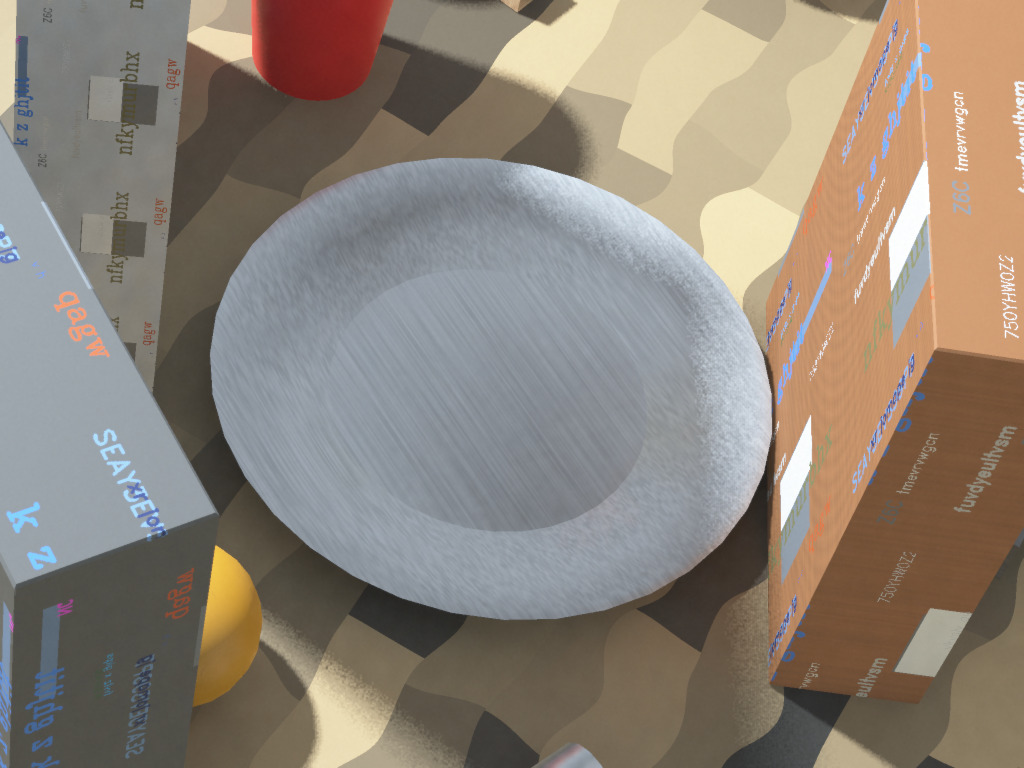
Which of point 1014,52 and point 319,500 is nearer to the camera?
point 1014,52

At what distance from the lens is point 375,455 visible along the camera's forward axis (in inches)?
39.12

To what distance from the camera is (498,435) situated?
1009 millimetres

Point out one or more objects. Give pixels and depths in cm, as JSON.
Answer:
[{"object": "plate", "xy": [491, 388], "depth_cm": 102.2}]

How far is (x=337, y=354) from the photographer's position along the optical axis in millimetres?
1019

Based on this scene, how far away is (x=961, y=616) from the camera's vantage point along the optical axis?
0.923 metres

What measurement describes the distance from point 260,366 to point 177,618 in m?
0.341

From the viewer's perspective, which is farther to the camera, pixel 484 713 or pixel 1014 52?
pixel 484 713

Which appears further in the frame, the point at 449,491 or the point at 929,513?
the point at 449,491

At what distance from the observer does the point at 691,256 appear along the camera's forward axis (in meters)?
1.060

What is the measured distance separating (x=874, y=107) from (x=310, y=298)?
237 mm

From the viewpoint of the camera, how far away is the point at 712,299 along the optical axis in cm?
105.0

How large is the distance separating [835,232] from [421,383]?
0.172 m

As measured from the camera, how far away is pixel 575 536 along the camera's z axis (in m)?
0.983

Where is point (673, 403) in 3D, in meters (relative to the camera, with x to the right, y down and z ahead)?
(0.063, 0.008, 1.028)

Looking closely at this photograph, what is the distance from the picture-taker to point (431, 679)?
945mm

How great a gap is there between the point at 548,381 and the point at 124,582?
411mm

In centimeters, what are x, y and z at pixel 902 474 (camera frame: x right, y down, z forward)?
(12.7, 3.0, 85.5)
